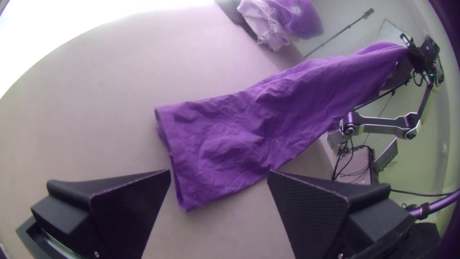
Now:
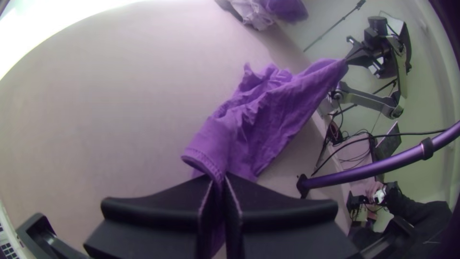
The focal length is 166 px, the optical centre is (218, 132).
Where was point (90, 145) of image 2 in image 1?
hidden
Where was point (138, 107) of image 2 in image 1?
hidden
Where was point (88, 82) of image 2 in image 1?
[83, 162]
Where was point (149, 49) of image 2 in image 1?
[155, 100]
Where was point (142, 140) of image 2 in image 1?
[170, 232]
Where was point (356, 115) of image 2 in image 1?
hidden
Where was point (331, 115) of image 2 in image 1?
[340, 144]
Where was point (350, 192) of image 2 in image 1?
hidden
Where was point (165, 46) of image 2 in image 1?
[175, 94]
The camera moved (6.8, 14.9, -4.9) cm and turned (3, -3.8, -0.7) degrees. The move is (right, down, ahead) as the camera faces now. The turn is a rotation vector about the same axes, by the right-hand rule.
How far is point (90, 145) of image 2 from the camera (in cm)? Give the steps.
Same point in image 1: hidden, so can't triangulate
Estimated depth ≈ 21.4 cm
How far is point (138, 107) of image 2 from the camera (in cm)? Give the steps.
Same point in image 1: hidden, so can't triangulate
Estimated depth ≈ 27.1 cm
